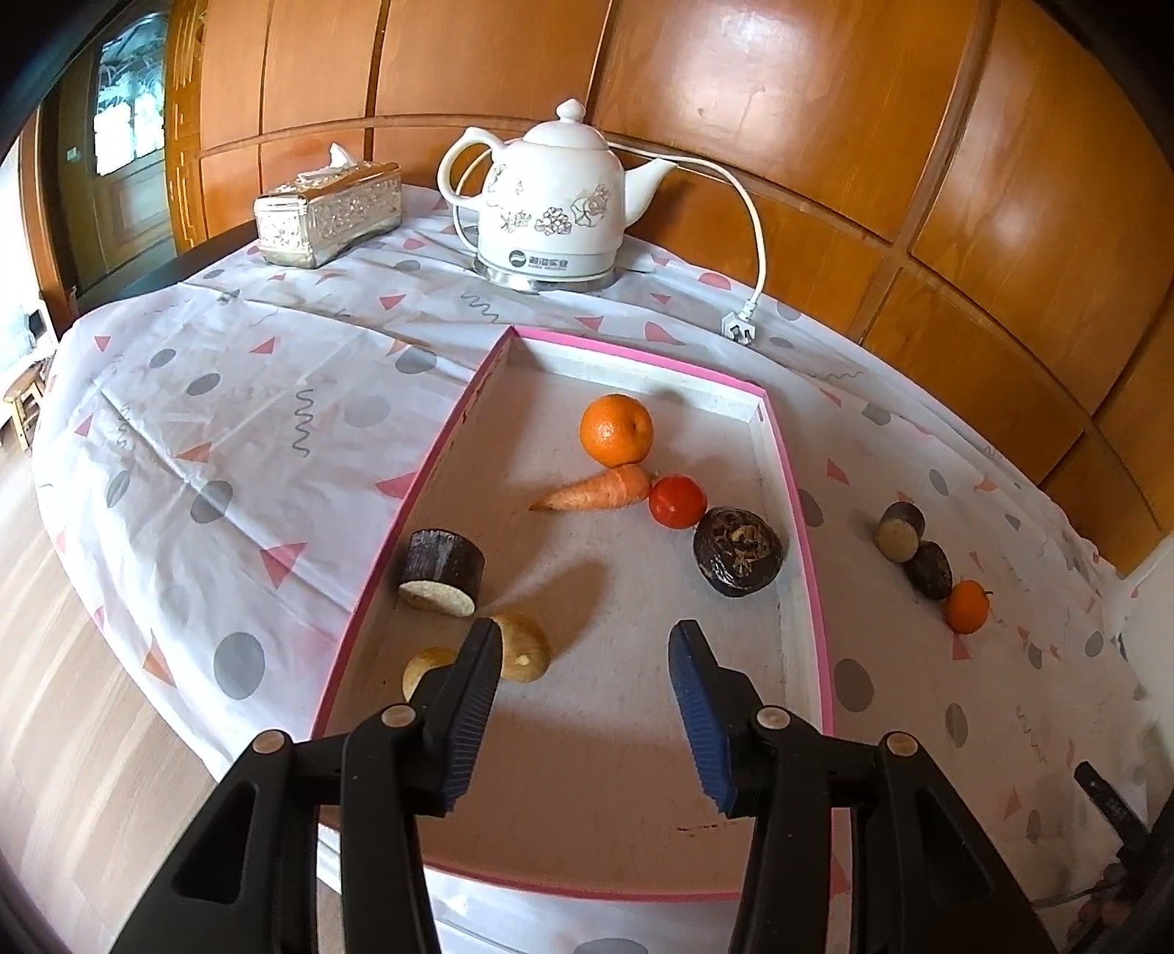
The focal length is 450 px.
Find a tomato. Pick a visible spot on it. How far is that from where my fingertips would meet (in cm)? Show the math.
Where the fingertips would meet: at (582, 629), depth ≈ 13.1 cm
Tomato: at (677, 501), depth ≈ 21.9 cm
Forward = object depth - fingertip depth = 21.9 - 13.1 = 8.8 cm
Right of the fingertips ≈ 4.7 cm
Down from the fingertips ≈ -4.0 cm
Straight-line distance = √(forward² + right² + down²) = √(8.8² + 4.7² + (-4.0)²) = 10.7 cm
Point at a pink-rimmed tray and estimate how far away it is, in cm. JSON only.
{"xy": [800, 529], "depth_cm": 21.4}
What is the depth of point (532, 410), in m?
0.27
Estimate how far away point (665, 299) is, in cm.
43.0
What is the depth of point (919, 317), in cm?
37.8
